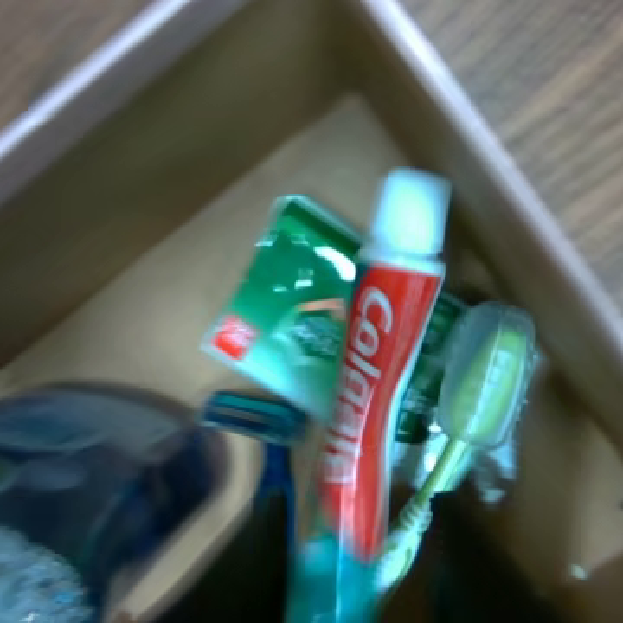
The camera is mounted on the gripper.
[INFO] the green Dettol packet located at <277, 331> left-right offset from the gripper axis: left: 2.5 cm
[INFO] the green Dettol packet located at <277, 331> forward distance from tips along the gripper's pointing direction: 8.0 cm
